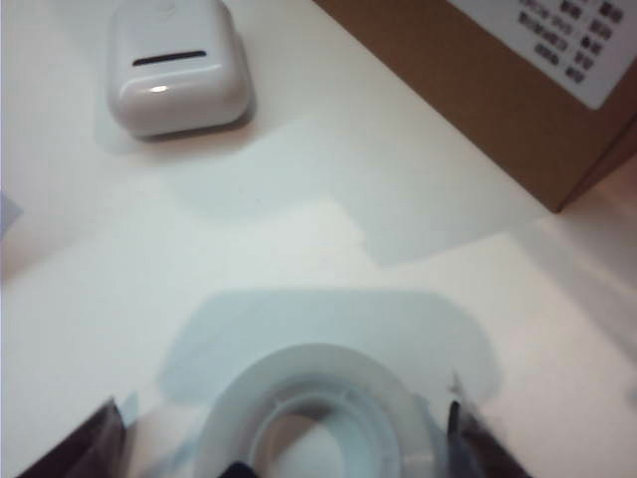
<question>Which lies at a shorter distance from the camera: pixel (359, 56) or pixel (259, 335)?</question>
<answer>pixel (259, 335)</answer>
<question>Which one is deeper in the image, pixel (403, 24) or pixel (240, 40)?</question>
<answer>pixel (240, 40)</answer>
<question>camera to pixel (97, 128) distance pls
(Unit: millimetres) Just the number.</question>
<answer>150</answer>
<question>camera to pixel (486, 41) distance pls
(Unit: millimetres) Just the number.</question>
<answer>124</answer>
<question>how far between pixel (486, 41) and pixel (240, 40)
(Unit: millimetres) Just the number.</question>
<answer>93</answer>
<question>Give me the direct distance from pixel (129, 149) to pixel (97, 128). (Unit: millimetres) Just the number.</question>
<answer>15</answer>
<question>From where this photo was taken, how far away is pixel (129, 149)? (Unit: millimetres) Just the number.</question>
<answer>146</answer>
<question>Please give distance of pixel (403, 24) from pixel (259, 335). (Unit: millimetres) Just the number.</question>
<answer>108</answer>
